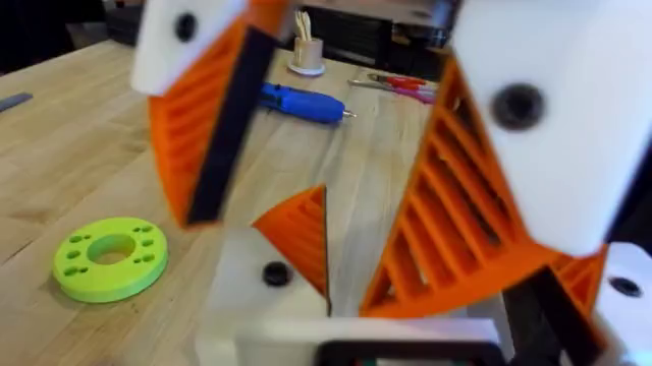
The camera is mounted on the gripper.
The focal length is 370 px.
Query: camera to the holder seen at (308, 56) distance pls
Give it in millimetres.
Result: 775 mm
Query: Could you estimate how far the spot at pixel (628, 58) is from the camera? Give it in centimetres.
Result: 7.7 cm
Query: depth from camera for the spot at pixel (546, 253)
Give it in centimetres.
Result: 9.3 cm
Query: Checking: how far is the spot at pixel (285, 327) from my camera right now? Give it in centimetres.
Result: 10.4 cm
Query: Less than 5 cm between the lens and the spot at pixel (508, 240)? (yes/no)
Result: No
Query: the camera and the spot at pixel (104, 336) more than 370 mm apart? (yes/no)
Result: No
